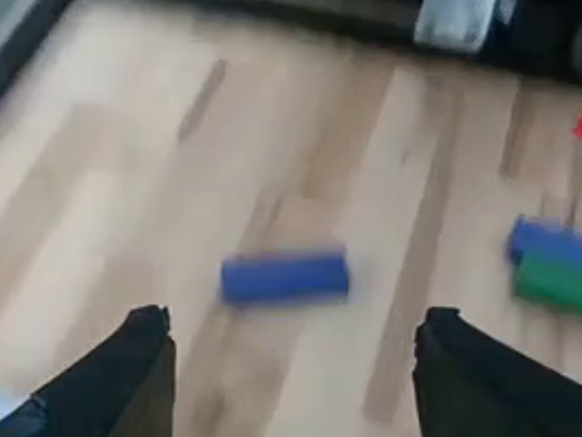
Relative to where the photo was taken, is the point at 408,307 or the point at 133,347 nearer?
the point at 133,347

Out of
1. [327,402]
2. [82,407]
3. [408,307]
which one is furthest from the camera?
[408,307]

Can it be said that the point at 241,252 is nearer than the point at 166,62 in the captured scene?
Yes

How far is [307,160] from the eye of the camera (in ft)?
1.614

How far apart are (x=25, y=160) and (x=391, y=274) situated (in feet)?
0.866

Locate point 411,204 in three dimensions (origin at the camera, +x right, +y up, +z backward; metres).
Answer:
(0.076, 0.009, -0.472)

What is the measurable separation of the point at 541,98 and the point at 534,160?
0.189ft

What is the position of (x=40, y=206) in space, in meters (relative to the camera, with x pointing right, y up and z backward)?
(-0.169, 0.008, -0.469)

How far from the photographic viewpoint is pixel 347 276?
16.82 inches

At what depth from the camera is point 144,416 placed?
0.081 meters

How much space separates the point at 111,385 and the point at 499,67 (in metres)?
0.507

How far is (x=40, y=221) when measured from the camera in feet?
1.516

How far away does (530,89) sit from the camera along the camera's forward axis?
0.527m

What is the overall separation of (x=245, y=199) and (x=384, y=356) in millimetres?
137

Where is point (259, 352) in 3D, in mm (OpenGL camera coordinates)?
(-19, -77, -413)

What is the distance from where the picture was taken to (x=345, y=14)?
1.806ft

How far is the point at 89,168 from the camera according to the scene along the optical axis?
48.6 centimetres

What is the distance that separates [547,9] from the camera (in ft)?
1.606

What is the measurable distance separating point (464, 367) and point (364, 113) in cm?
44.0

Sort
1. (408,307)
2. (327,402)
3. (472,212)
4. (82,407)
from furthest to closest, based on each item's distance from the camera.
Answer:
(472,212) > (408,307) > (327,402) > (82,407)

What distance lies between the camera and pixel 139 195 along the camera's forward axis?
47.4 cm

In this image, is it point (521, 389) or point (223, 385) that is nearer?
point (521, 389)

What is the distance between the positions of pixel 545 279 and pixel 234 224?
0.620ft
